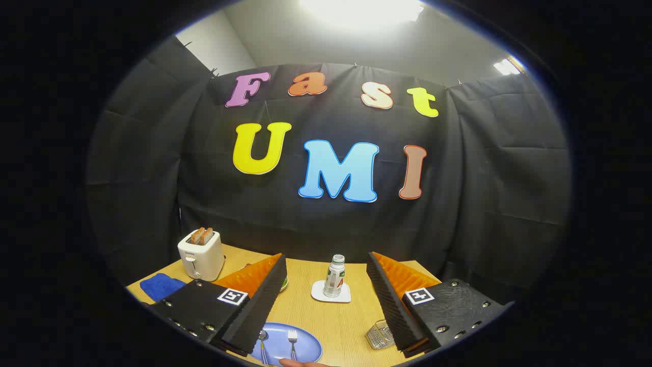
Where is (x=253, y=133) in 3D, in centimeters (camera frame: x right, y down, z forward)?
(-27.1, -23.1, 51.7)

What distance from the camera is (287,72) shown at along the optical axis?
0.502 meters

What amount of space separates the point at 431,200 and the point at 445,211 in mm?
86

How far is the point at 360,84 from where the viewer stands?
502mm

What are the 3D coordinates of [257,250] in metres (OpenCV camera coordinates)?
(-0.263, 0.251, 0.536)

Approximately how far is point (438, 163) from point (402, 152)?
0.523 feet

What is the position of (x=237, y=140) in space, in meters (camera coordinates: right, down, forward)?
(-0.338, -0.208, 0.518)

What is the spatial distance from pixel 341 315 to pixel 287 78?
2.848ft

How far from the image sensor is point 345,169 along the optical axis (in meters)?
0.522

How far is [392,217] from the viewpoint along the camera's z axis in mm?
534

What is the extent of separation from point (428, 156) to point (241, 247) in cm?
79.3

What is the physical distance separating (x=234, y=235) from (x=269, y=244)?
0.487 feet

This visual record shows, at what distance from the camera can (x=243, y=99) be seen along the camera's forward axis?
0.510 meters

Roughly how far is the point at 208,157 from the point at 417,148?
0.787m

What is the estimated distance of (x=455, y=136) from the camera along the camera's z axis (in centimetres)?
49.0

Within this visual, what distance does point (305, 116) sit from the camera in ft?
1.688

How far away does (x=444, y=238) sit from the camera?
1.735 ft

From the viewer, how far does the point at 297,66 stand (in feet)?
1.636
